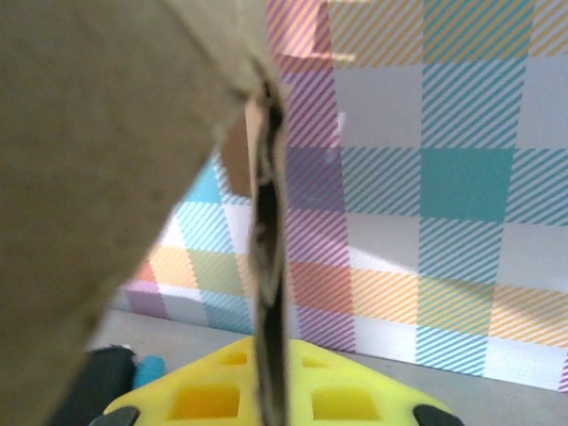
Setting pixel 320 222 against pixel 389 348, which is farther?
pixel 389 348

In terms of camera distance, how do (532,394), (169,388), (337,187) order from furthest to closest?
(532,394), (337,187), (169,388)

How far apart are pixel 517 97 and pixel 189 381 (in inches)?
16.36

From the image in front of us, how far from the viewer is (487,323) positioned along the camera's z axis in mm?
538

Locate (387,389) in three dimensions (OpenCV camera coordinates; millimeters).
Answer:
(17, 29, 70)

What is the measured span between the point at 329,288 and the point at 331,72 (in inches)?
11.88

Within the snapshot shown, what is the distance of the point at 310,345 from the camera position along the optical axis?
0.085 metres

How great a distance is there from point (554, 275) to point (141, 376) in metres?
0.556

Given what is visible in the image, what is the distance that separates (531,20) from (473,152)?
0.127 metres

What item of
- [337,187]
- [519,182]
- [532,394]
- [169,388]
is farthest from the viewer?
[532,394]

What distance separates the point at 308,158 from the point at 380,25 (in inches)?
6.55

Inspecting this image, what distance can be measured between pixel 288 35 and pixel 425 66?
141 mm

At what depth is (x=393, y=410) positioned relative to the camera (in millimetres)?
63

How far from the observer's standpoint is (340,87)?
439mm

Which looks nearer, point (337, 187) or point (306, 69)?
point (306, 69)

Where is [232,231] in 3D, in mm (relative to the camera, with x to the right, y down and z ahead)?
(-74, 27, 606)

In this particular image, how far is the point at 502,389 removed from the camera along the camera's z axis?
0.568m

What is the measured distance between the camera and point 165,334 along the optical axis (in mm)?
735

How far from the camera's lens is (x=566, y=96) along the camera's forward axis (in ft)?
1.233

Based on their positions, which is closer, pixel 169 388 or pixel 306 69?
pixel 169 388

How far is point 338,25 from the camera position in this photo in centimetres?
40.6

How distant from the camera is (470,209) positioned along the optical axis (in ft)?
1.525

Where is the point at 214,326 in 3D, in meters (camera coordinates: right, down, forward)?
(-0.123, 0.200, 0.740)
